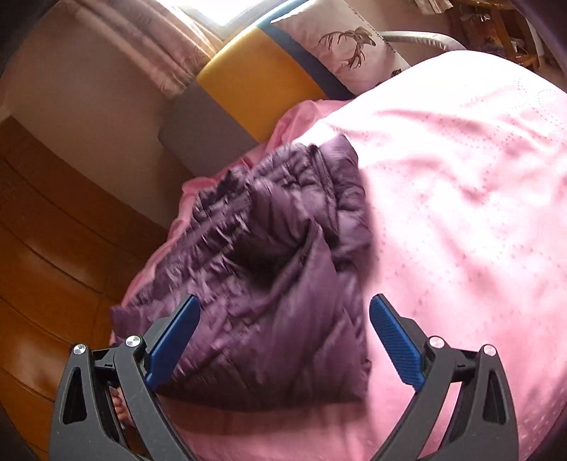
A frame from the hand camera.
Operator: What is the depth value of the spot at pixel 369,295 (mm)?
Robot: 158
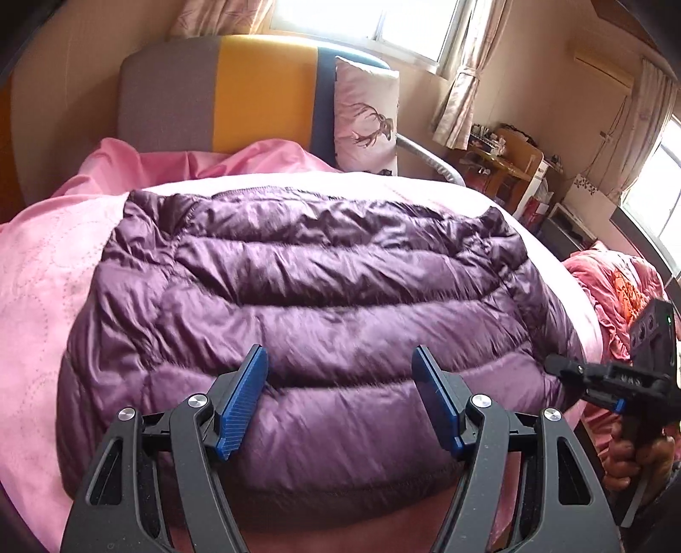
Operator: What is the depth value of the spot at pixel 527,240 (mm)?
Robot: 492
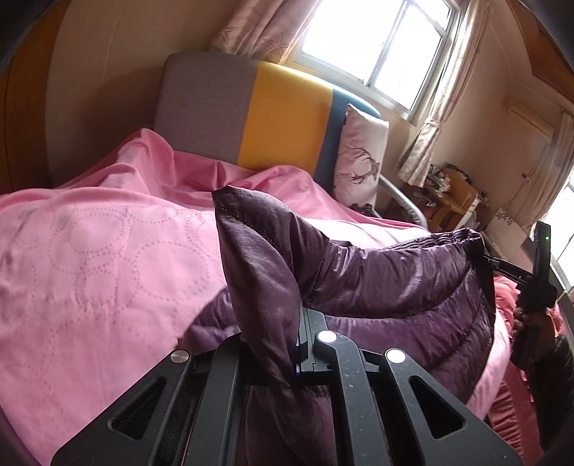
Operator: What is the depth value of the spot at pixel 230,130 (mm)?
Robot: 752
